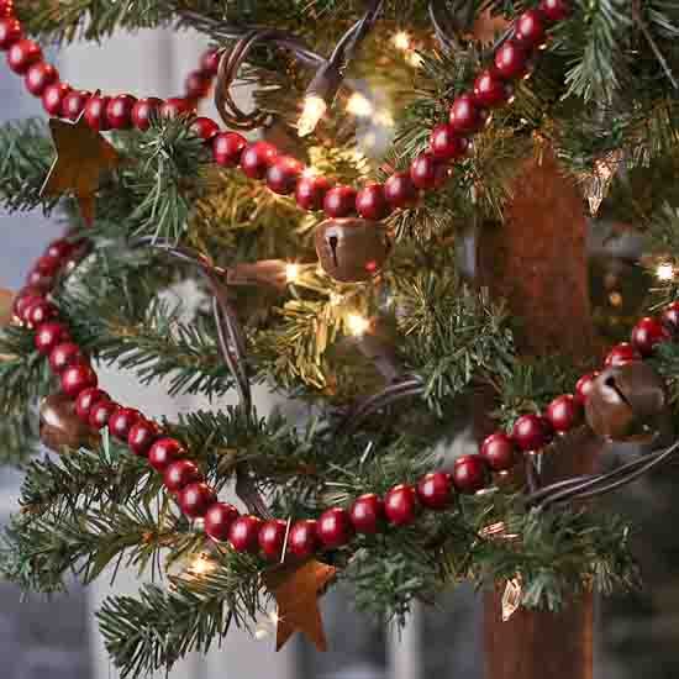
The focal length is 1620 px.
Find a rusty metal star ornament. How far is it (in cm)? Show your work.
Position in the image: (78, 163)
Endpoints: (80, 115), (87, 222)
Size in the image = sqrt((87 - 80)^2 + (222 - 115)^2) = 107 px
Real size ≈ 4.2 cm
Depth = focal length * real size / size in the image = 1620 * 4.2 / 107 = 63.6 cm
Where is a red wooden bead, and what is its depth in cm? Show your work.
Position in the image: (400, 505)
Endpoints: (398, 525), (403, 484)
Size in the image = sqrt((403 - 398)^2 + (525 - 484)^2) = 41 px
Real size ≈ 1.4 cm
Depth = focal length * real size / size in the image = 1620 * 1.4 / 41 = 55.3 cm
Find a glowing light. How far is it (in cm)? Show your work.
Position in the image: (311, 114)
Endpoints: (301, 136), (319, 96)
Size in the image = sqrt((319 - 301)^2 + (136 - 96)^2) = 44 px
Real size ≈ 1.6 cm
Depth = focal length * real size / size in the image = 1620 * 1.6 / 44 = 58.9 cm
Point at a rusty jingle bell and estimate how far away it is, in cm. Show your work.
Position in the image: (627, 403)
Endpoints: (590, 426), (662, 380)
Size in the image = sqrt((662 - 590)^2 + (426 - 380)^2) = 85 px
Real size ≈ 2.9 cm
Depth = focal length * real size / size in the image = 1620 * 2.9 / 85 = 55.3 cm
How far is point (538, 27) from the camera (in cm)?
54.2
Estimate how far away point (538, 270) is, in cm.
63.6
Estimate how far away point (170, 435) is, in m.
0.62
